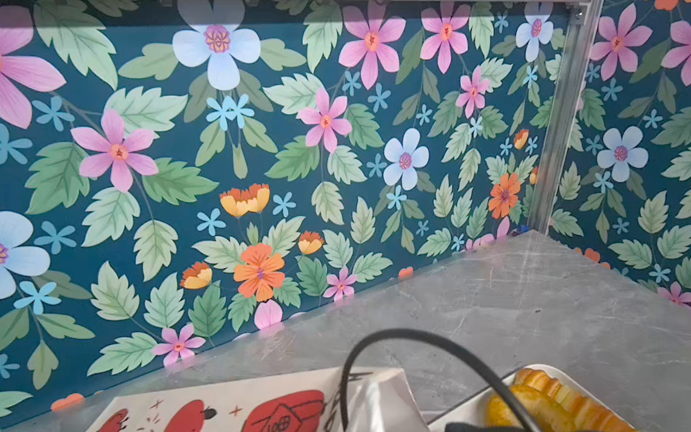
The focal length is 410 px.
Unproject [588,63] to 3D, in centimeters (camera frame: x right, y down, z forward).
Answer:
(43.3, -25.0, 71.2)

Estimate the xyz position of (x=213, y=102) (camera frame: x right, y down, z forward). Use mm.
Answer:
(-142, -113, 492)

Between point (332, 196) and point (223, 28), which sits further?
point (332, 196)

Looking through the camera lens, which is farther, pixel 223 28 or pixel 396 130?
pixel 396 130

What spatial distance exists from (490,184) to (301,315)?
16.29 inches

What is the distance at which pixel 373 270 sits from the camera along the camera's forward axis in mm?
674

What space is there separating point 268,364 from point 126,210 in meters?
0.23

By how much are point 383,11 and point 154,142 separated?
12.24 inches

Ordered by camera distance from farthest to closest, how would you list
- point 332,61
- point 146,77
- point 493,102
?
point 493,102 → point 332,61 → point 146,77

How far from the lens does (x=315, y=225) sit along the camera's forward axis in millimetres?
599

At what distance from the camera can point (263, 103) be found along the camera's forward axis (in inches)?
20.35

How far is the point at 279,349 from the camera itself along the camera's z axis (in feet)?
1.77

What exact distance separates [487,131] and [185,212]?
49.2 cm

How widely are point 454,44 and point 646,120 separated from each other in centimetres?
34.5

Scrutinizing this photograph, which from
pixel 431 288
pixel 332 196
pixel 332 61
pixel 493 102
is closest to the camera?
pixel 332 61

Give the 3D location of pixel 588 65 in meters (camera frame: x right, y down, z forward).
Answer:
(0.434, -0.247, 0.713)

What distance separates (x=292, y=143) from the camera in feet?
1.80

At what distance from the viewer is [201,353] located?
1.845 ft

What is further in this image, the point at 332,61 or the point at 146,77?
the point at 332,61

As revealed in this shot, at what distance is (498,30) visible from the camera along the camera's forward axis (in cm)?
64.2

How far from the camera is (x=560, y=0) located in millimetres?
645

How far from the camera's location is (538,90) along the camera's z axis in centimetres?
72.6

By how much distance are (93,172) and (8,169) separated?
6.4 centimetres
